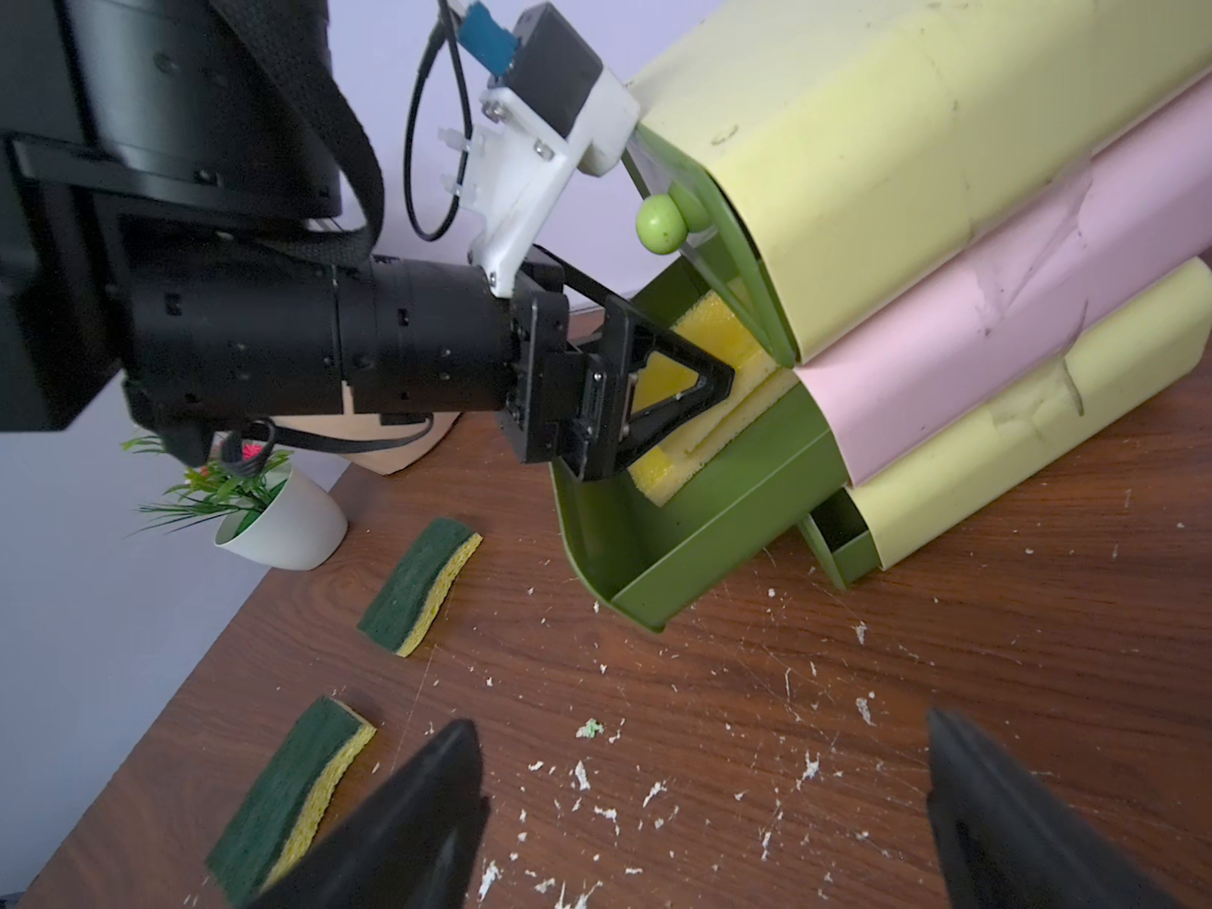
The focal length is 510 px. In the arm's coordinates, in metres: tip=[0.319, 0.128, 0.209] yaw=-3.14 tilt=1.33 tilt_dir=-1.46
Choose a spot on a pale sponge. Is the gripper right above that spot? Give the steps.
Pale sponge: at (660, 471)
Where the gripper would land: below the image
Offset right in the image: about -0.050 m
Offset up in the image: about 0.173 m
Image right, in the arm's axes = (cos(yaw), sin(yaw)) = (cos(-3.14), sin(-3.14)) = (-1.000, -0.002)
Image up, in the arm's axes = (-sin(yaw), cos(yaw)) = (0.002, -1.000)
Move = offset right * image right + offset up * image up = -0.050 * (-1.000, -0.002) + 0.173 * (0.002, -1.000) = (0.050, -0.173) m
Target = tip + move = (0.319, 0.128) + (0.050, -0.173) = (0.369, -0.045) m
Length of the move = sqrt(0.050^2 + (-0.173)^2) = 0.180 m
Lined up (within 0.02 m)? 0.180 >= 0.02, so no
